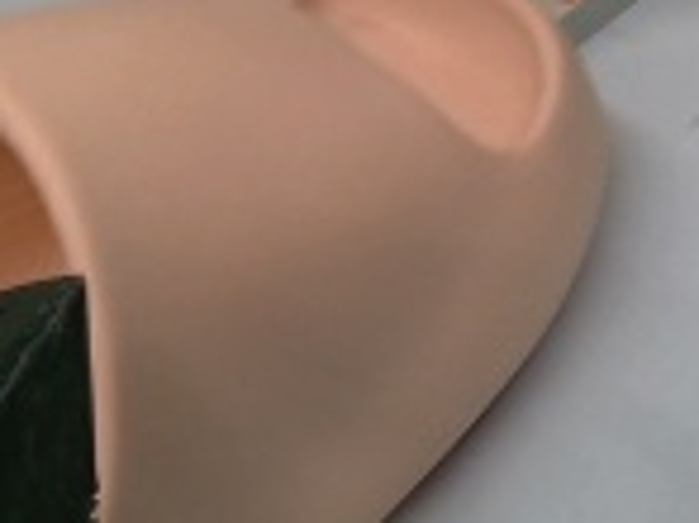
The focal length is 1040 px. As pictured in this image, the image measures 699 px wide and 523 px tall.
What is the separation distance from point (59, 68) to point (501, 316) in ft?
0.272

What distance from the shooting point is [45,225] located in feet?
0.682

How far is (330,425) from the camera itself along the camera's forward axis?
0.155m

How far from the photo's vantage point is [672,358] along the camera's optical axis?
0.192 m

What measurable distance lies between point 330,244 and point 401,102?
0.034 m

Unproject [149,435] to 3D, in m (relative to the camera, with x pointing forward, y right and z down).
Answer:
(0.137, -0.026, 0.023)

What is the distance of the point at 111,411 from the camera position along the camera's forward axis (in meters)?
0.134

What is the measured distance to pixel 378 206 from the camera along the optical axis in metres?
0.163

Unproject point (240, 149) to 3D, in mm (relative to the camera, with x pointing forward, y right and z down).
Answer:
(154, -16, -17)

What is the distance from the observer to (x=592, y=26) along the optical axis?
27.0 cm

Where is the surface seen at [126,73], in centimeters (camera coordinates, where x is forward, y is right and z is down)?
(15.6, -3.4, -2.8)

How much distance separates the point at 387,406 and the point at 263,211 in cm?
3.7

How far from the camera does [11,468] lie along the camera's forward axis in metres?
0.080

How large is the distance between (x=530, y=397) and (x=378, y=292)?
48 mm

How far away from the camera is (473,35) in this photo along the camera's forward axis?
0.221 m

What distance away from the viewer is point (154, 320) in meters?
0.137

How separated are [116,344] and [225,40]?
6.1 cm

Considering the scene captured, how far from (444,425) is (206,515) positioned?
0.152 feet
